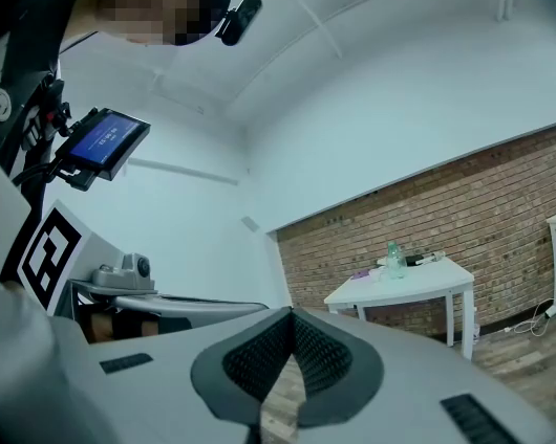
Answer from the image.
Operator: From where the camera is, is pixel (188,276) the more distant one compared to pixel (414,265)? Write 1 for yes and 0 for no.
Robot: 1
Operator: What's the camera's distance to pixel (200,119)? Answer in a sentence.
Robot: I'd estimate 1.76 m.
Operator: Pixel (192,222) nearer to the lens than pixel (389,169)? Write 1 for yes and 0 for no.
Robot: 0
